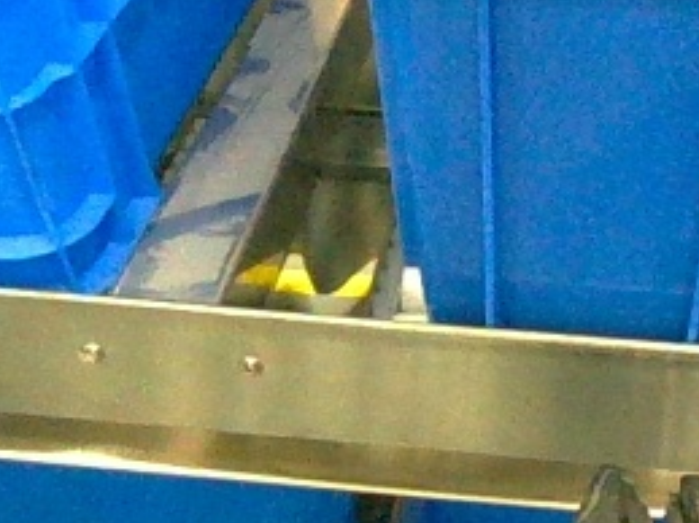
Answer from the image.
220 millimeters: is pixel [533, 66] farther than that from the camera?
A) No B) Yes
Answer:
B
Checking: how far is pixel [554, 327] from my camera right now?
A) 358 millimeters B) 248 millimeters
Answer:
A
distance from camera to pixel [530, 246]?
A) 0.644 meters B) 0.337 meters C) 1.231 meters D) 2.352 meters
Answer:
B
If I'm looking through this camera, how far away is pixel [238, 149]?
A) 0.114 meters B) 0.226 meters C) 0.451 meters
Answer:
C
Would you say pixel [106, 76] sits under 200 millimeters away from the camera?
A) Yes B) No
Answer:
B
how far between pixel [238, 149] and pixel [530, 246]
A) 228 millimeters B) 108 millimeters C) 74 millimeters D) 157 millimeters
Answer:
D
